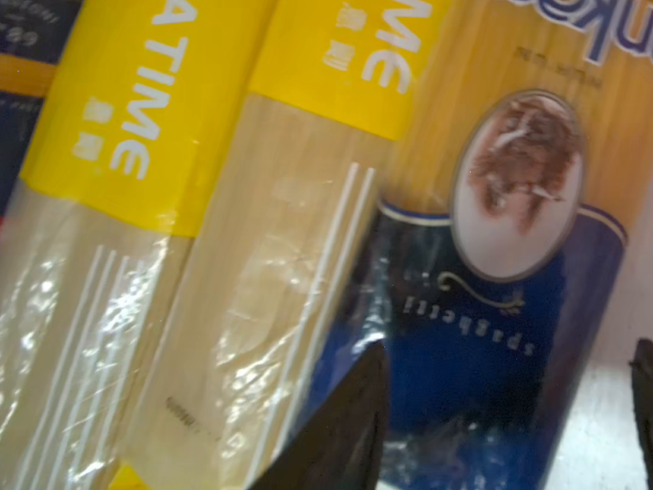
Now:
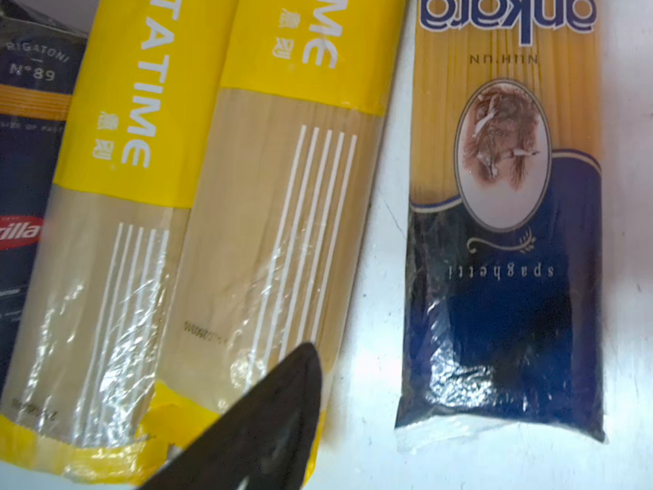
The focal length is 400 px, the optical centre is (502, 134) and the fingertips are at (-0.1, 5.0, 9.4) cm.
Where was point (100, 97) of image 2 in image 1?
[91, 78]
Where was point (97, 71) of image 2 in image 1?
[91, 43]
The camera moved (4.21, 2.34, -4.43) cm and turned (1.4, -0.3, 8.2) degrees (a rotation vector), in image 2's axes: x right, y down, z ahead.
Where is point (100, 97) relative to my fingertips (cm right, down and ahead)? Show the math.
In image 1: (91, 78)
Lens distortion: small
Corrected for the turn = (91, 78) rotated by (-1.4, 0.3, -8.2) degrees = (93, 147)
Disparity in y = 147 - 97 = 50 px
Pixels from centre = 147 - 134 = 13 px
Depth = (focal length * move down - pixels from centre * move ahead) / disparity = (400 * 2.34 - 13 * (-4.43)) / 50 = (936 - (-57.59)) / 50 = 993.59 / 50 = 19.9 cm
Right of the camera = (x - centre x) * depth / focal length = (100 - 502) * 19.9 / 400 = -20.0 cm
Down from the camera = (y - centre y) * depth / focal length = (97 - 134) * 19.9 / 400 = -1.8 cm
From the fingertips = (right, down, depth) - fingertips = (-20.0, -1.8, 19.9) - (-0.1, 5.0, 9.4) = (-19.9, -6.8, 10.5) cm
Between the fingers? no
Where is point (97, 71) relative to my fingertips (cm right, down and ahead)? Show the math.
In image 1: (91, 43)
Lens distortion: small
Corrected for the turn = (91, 43) rotated by (-1.4, 0.3, -8.2) degrees = (89, 112)
Disparity in y = 112 - 71 = 41 px
Pixels from centre = 112 - 134 = -22 px
Depth = (focal length * move down - pixels from centre * move ahead) / disparity = (400 * 2.34 - (-22) * (-4.43)) / 41 = (936 - 97.46) / 41 = 838.54 / 41 = 20.5 cm
Right of the camera = (x - centre x) * depth / focal length = (97 - 502) * 20.5 / 400 = -20.8 cm
Down from the camera = (y - centre y) * depth / focal length = (71 - 134) * 20.5 / 400 = -3.2 cm
From the fingertips = (right, down, depth) - fingertips = (-20.8, -3.2, 20.5) - (-0.1, 5.0, 9.4) = (-20.7, -8.2, 11.1) cm
Between the fingers? no
